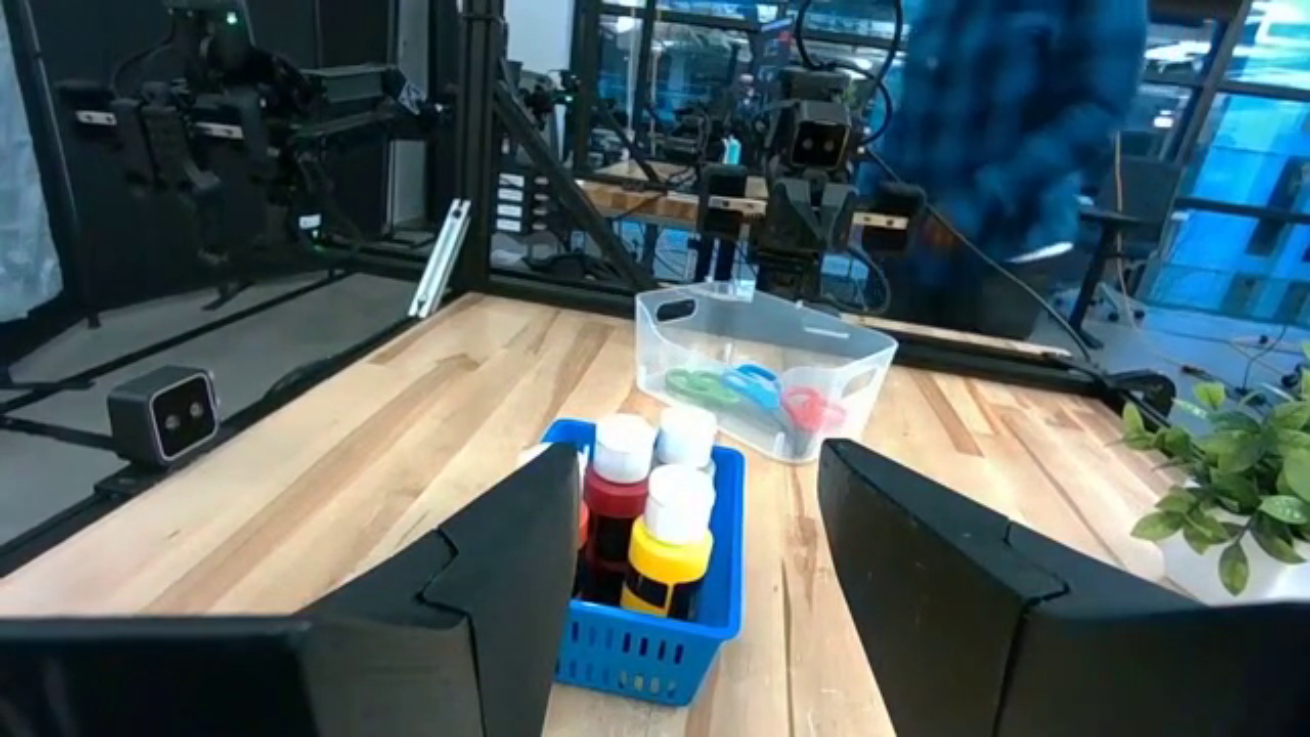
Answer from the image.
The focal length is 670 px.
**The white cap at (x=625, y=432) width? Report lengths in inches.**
1.0

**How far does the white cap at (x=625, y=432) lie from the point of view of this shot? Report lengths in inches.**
11.8

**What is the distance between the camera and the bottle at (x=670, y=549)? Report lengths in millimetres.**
264

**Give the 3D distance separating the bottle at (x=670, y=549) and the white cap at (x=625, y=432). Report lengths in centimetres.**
5.9

